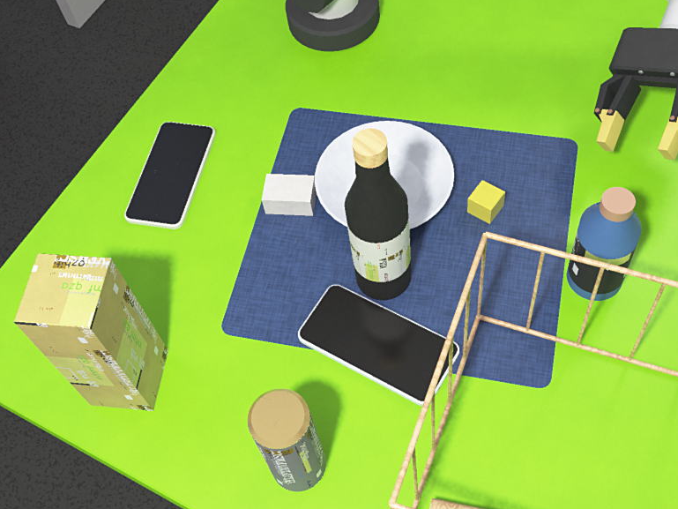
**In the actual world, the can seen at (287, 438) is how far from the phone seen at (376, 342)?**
Somewhere around 20.2 cm.

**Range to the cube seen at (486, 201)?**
94.1 cm.

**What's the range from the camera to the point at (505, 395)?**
Roughly 85.7 cm.

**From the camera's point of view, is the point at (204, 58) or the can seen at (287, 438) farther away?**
The point at (204, 58) is further away.

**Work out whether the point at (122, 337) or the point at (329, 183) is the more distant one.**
I'd go with the point at (329, 183).

